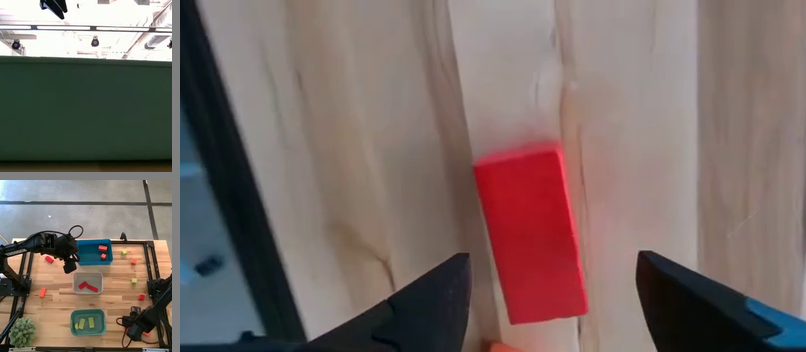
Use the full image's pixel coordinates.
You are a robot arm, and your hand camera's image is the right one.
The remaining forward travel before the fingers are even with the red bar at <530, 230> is 20 mm.
